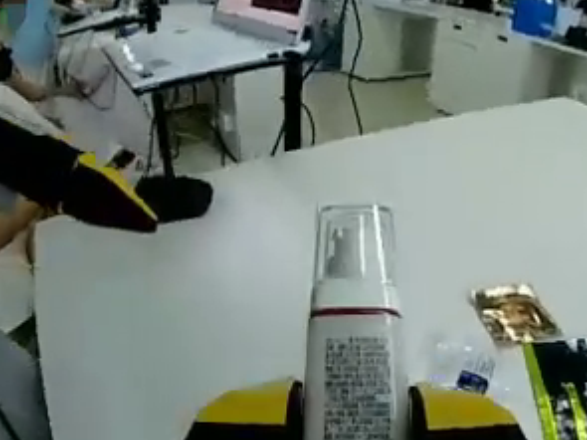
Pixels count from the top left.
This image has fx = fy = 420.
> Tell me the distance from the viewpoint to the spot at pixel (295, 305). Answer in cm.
34.1 cm
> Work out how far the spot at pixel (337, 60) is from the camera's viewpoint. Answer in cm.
378.7 cm
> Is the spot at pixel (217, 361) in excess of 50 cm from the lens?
No
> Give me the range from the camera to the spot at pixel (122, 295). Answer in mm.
351 mm
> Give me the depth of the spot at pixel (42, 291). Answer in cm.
35.3 cm
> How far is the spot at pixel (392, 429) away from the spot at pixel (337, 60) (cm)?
402.9 cm
